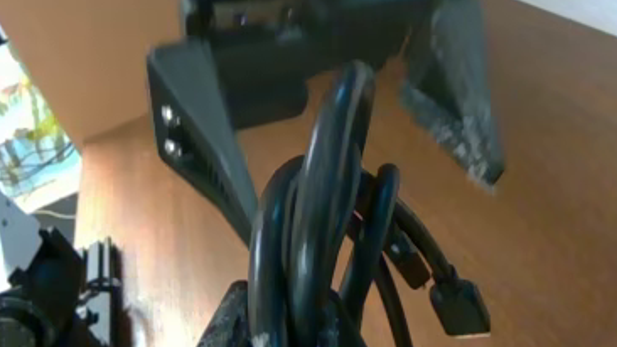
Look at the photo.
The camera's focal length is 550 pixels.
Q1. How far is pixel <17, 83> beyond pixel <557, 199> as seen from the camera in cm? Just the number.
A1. 184.2

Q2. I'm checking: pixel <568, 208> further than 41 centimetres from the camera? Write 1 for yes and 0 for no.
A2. 1

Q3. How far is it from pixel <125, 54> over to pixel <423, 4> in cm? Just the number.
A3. 80.1

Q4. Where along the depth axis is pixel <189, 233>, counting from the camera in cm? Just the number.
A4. 68.6

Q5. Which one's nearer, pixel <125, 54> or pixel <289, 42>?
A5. pixel <289, 42>

